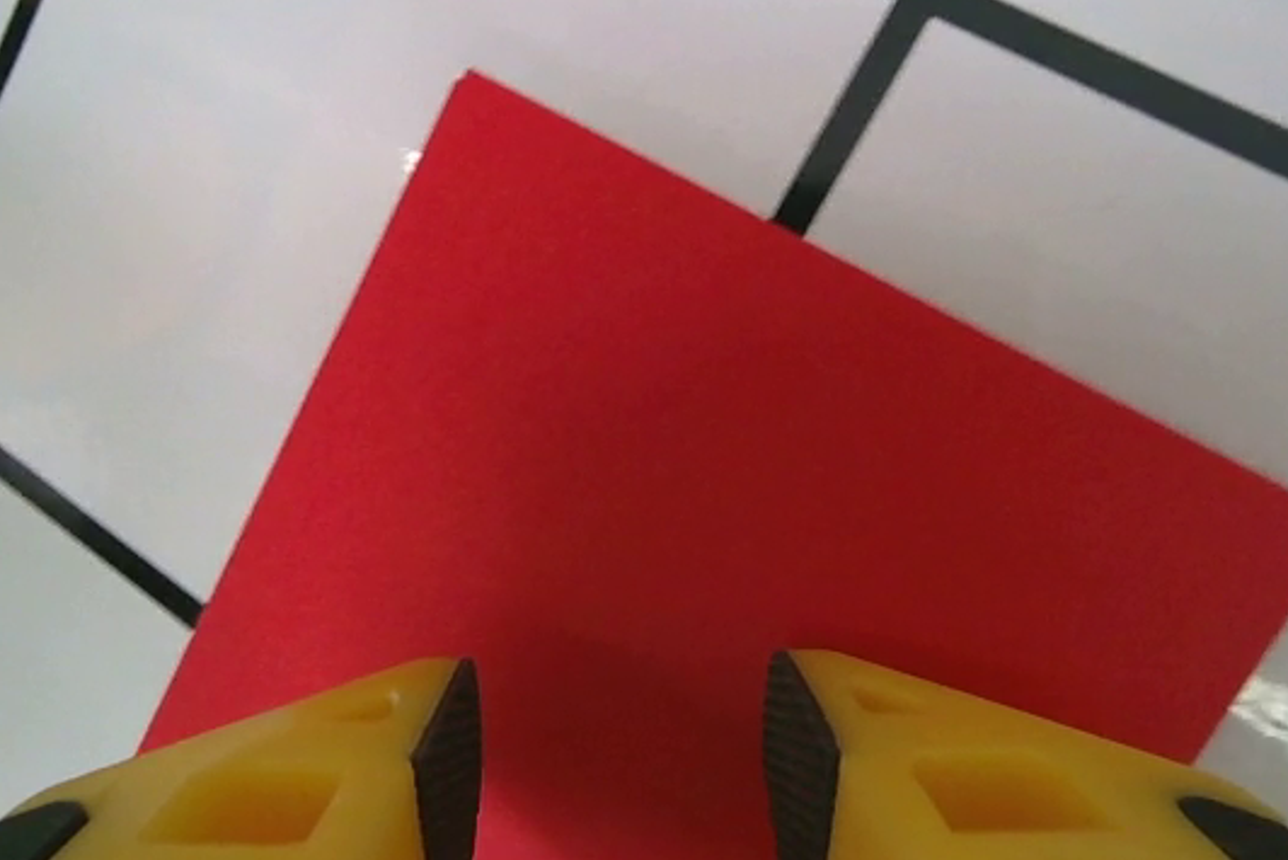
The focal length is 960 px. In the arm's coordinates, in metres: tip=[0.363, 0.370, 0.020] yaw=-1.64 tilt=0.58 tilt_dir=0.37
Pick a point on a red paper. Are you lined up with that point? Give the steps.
Red paper: at (749, 439)
Going straight down, the gripper lands at: (639, 686)
Gap right in the picture ~ 0.012 m
Gap up in the picture ~ 0.025 m
Picture right, in the arm's axes = (cos(yaw), sin(yaw)) = (cos(-1.64), sin(-1.64)) = (-0.069, -0.998)
Picture up, in the arm's axes = (-sin(yaw), cos(yaw)) = (0.998, -0.069)
Move = gap right * picture right + gap up * picture up = 0.012 * (-0.069, -0.998) + 0.025 * (0.998, -0.069) = (0.024, -0.014) m
Target = tip + move = (0.363, 0.370) + (0.024, -0.014) = (0.387, 0.356) m
Distance to move = sqrt(0.024**2 + (-0.014)**2) = 0.028 m
Lined up (within 0.02 m)? 0.028 >= 0.02, so no
